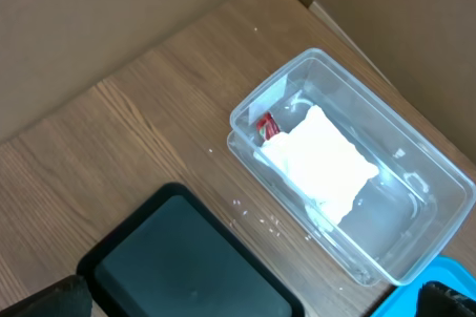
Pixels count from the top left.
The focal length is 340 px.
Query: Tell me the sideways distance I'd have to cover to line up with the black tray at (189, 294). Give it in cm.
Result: Something like 9.3 cm left.
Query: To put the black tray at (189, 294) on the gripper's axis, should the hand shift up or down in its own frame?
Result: It's down.
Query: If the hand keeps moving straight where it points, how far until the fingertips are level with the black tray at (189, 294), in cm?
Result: 28.6 cm in the pointing direction.
